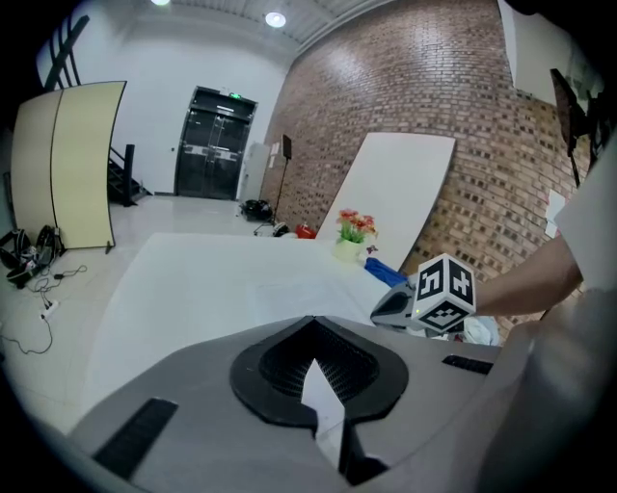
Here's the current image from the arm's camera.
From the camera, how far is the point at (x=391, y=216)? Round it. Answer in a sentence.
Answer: The depth of the point at (x=391, y=216) is 1.04 metres.
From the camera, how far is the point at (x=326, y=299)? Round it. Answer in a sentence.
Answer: The depth of the point at (x=326, y=299) is 0.31 metres.
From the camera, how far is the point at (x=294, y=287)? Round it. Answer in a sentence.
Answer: The depth of the point at (x=294, y=287) is 0.33 metres.
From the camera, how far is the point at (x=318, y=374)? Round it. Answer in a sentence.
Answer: The depth of the point at (x=318, y=374) is 0.16 metres.
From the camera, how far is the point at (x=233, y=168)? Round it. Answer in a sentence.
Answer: The depth of the point at (x=233, y=168) is 4.04 metres.
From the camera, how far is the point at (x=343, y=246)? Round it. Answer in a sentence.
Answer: The depth of the point at (x=343, y=246) is 0.53 metres.
